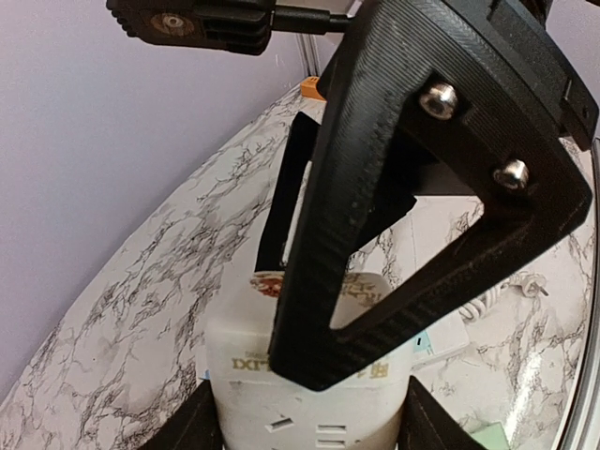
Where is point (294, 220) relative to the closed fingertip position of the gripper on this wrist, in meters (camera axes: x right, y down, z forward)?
(-0.006, -0.058, 0.043)

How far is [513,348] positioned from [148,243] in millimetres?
566

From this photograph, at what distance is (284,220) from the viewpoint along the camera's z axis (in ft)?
0.445

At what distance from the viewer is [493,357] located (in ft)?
0.960

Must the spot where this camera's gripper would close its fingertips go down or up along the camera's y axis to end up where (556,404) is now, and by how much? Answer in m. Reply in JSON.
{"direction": "down", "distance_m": 0.138}

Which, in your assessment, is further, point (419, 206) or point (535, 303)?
point (419, 206)

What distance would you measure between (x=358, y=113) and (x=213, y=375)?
0.073 metres

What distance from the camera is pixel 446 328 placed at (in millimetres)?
300

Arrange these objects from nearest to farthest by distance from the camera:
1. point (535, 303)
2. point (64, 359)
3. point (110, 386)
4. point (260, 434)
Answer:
point (260, 434)
point (535, 303)
point (110, 386)
point (64, 359)

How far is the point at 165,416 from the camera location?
318mm

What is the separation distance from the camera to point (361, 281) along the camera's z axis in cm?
9.8

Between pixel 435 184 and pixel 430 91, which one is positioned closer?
pixel 430 91

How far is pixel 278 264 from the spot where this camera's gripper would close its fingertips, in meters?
0.059

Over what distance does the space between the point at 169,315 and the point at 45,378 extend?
0.922ft

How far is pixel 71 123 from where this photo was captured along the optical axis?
1.251 ft

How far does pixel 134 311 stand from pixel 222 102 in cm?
44.6

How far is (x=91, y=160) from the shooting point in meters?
0.432

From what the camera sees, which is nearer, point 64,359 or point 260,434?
point 260,434

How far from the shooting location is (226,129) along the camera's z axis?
0.652 metres

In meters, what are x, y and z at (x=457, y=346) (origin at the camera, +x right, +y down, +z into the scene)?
(0.156, 0.118, 0.285)

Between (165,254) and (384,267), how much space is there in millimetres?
341

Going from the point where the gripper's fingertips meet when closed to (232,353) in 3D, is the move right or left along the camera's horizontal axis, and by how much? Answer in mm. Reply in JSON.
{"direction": "left", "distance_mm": 19}

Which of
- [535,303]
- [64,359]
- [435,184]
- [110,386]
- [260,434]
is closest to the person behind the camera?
[260,434]

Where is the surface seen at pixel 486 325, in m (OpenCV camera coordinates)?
(0.209, 0.110, 0.317)

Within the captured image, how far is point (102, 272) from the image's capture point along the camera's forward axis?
48.7 centimetres

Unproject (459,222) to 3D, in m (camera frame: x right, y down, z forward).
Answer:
(0.217, -0.012, 0.411)

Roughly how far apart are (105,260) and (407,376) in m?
0.592
